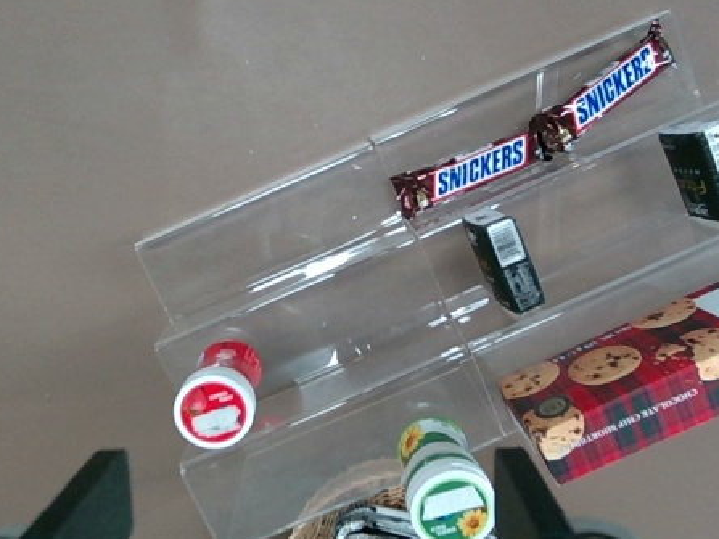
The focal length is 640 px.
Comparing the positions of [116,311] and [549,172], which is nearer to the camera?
[549,172]

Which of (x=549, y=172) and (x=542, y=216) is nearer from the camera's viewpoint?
(x=549, y=172)

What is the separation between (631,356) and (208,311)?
14.06 inches

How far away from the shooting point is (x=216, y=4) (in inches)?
21.40

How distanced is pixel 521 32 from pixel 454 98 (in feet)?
0.275

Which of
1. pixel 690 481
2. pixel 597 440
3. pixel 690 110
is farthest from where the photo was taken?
pixel 690 481

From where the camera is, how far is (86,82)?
0.550 metres

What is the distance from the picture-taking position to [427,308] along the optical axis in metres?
0.599

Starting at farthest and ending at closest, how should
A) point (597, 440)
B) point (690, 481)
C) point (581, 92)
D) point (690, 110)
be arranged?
1. point (690, 481)
2. point (690, 110)
3. point (581, 92)
4. point (597, 440)

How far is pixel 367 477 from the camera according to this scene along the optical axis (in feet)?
1.748

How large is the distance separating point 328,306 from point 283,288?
4.6 cm

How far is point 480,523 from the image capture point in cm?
35.1

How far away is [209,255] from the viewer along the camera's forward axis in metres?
0.578

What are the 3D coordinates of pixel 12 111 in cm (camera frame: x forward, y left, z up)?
(55.1, 30.2, 13.7)

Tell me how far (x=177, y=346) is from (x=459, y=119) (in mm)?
318

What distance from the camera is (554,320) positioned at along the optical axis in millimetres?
453

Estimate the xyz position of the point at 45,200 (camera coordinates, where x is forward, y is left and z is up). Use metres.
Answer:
(0.566, 0.278, 0.062)

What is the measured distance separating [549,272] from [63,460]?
1.601 ft

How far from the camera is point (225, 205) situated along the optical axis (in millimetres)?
570

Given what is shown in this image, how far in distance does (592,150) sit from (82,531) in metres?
0.530

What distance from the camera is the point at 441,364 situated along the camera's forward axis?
0.439 meters

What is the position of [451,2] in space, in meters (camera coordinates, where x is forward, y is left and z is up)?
(0.554, -0.081, 0.237)

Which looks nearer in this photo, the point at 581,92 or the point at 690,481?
the point at 581,92
